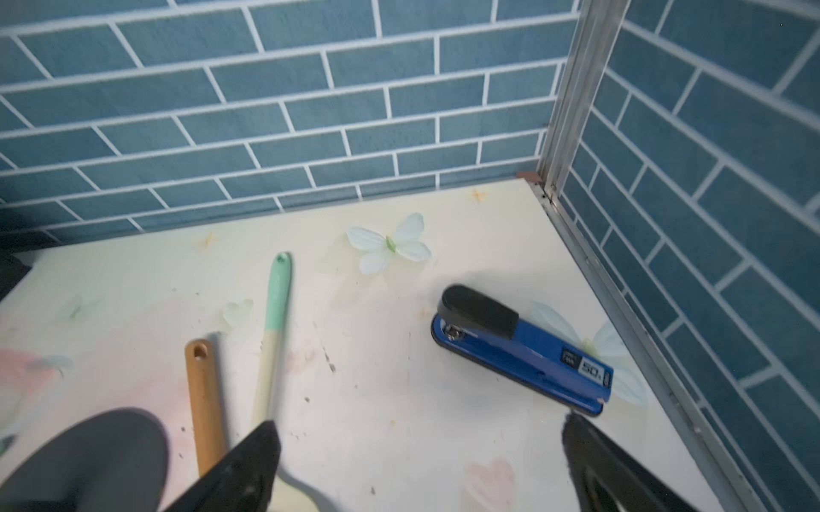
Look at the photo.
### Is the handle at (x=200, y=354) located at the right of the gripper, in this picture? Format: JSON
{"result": false}

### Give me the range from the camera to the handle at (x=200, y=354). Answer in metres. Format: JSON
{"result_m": 0.288}

